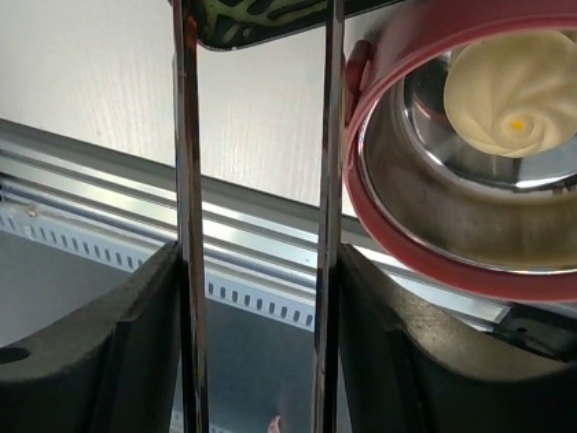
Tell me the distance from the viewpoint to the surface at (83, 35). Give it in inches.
approximately 11.7 in

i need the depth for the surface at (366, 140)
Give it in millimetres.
approximately 229 mm

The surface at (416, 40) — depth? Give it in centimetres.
approximately 18.8 cm

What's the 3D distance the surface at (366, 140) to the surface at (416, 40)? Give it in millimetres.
approximately 53 mm

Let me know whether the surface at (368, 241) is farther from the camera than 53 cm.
nope

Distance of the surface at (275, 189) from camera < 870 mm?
yep

